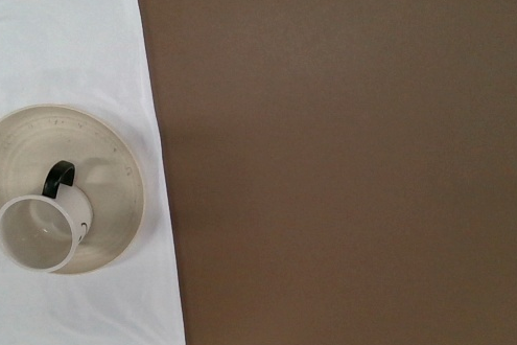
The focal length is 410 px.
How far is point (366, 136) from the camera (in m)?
0.510
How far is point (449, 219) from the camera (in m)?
0.538
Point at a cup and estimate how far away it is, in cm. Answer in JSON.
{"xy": [40, 228], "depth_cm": 54.8}
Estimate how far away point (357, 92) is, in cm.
49.5
